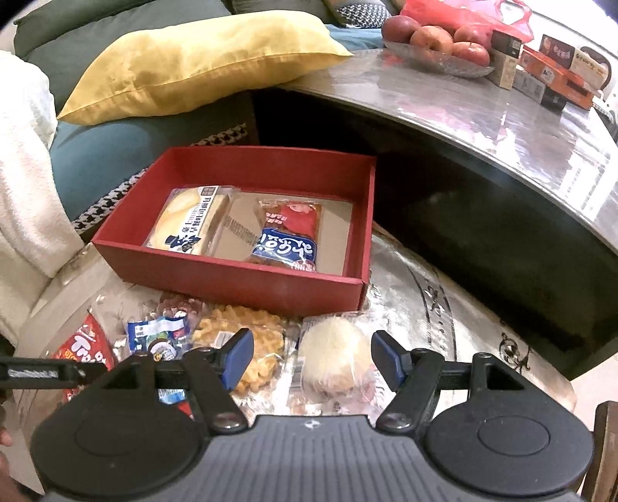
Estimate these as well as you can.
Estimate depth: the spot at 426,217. 31.7cm.
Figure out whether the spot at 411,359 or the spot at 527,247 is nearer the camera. The spot at 411,359.
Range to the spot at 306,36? 24.8cm.
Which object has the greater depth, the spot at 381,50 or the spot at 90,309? The spot at 381,50.
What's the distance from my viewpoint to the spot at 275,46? 25.2cm.
